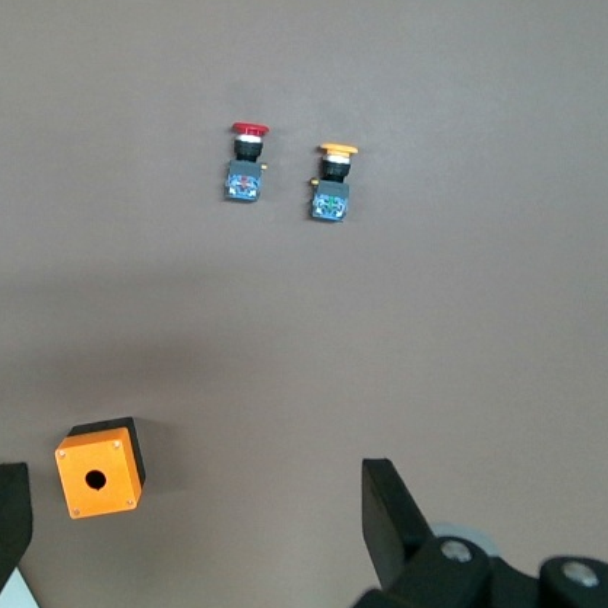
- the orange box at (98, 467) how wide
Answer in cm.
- I'd say 8.0 centimetres.
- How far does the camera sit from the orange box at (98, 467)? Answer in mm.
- 580 millimetres or so.
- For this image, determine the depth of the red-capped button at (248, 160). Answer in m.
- That's 0.578 metres.
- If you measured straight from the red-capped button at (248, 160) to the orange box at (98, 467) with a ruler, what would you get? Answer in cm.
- 35.2 centimetres or so.
